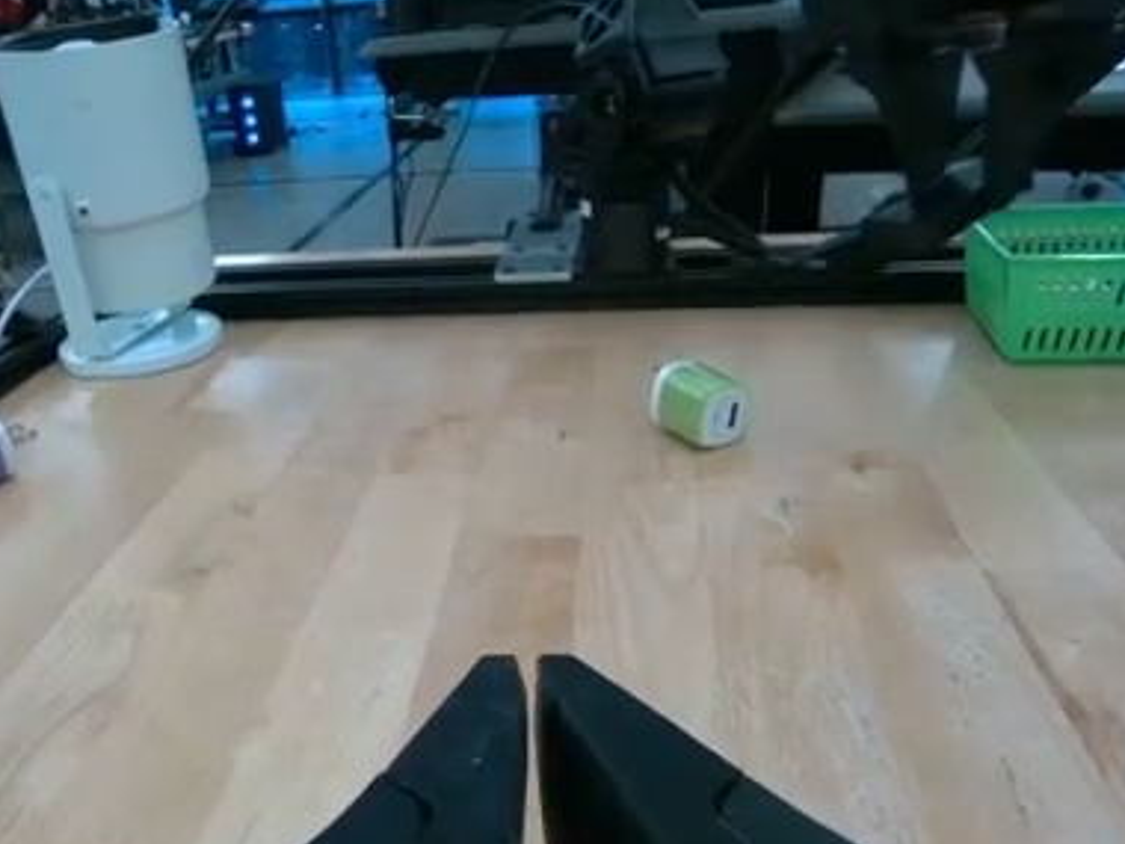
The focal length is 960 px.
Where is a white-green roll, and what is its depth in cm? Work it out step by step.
Position in the image: (700, 407)
Edges: (649, 399), (743, 408)
Size in pixels = sqrt((743 - 649)^2 + (408 - 399)^2) = 94 px
Physical size ≈ 4.2 cm
Distance = focal length * physical size / size in pixels = 960 * 4.2 / 94 = 42.9 cm
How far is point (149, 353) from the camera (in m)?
0.584
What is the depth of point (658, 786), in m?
0.073
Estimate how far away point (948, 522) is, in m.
0.363
